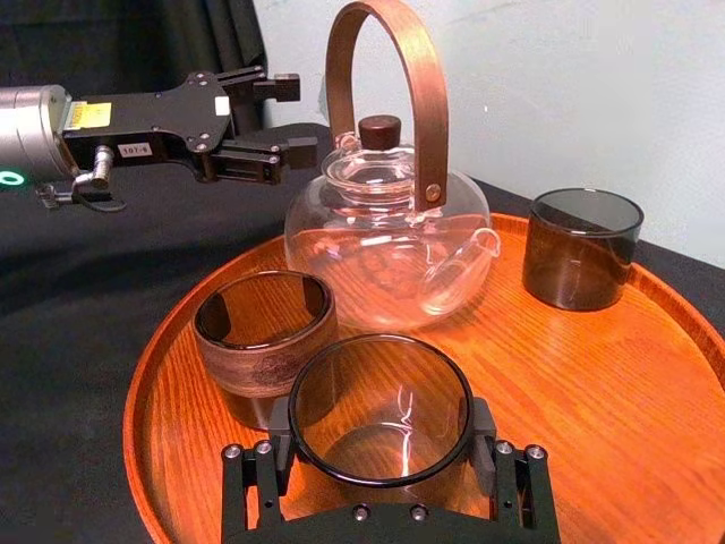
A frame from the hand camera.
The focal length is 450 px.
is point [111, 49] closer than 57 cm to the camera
no

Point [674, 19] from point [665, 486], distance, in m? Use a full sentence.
Measured in 3D, the distance from point [674, 19] to point [665, 486] is 0.33 m.

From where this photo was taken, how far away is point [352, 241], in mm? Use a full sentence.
In camera coordinates, point [352, 241] has a depth of 277 mm.

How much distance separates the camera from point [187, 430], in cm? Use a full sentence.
From where the picture was taken, point [187, 430] is about 24 cm away.

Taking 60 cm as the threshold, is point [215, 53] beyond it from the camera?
yes

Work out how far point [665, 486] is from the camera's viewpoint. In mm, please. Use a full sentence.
Relative to the camera, point [665, 486] sits at a depth of 199 mm.

